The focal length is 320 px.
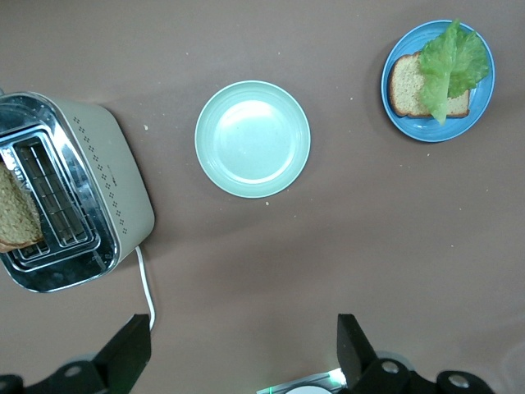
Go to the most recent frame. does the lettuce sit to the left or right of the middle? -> right
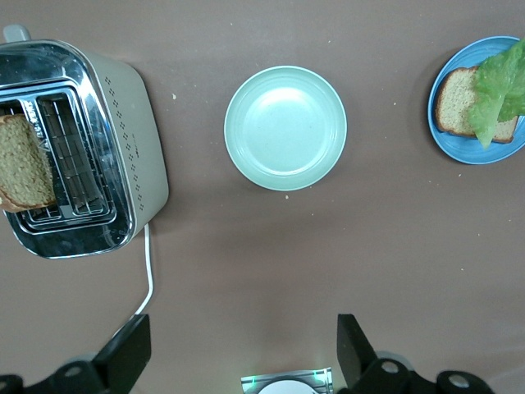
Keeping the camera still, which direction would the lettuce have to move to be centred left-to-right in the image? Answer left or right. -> left
